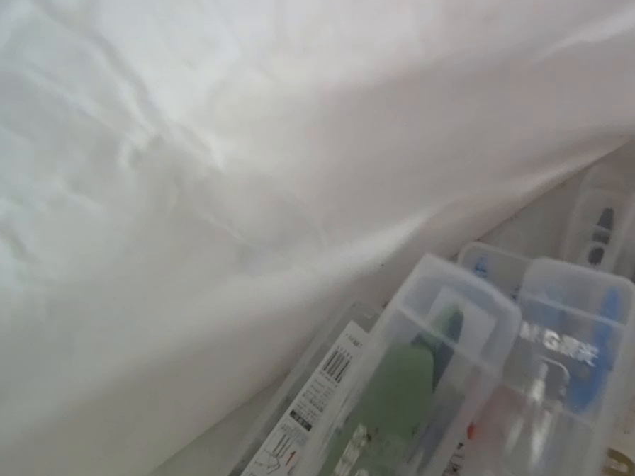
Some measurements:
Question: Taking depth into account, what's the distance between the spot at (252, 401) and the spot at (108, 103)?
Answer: 17.7 cm

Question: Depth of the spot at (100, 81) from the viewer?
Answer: 7.6 cm

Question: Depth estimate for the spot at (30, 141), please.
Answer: 8.0 cm

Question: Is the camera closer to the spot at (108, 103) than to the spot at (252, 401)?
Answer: yes

